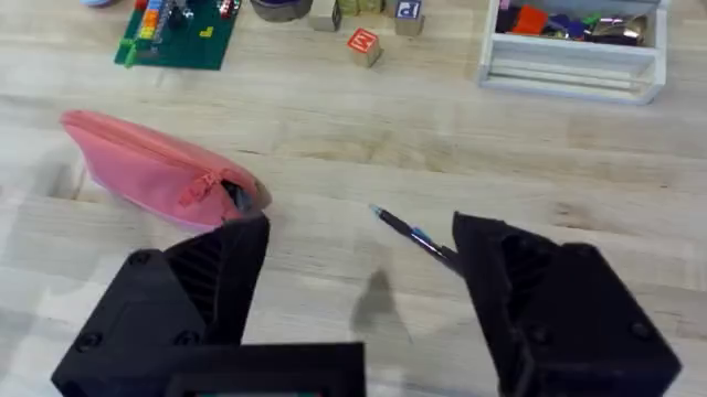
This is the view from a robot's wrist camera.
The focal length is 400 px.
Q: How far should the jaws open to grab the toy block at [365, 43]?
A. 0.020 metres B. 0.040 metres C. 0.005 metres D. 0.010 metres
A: B
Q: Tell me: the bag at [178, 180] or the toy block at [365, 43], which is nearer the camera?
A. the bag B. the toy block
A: A
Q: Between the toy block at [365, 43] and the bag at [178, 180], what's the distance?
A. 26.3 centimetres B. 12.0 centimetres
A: A
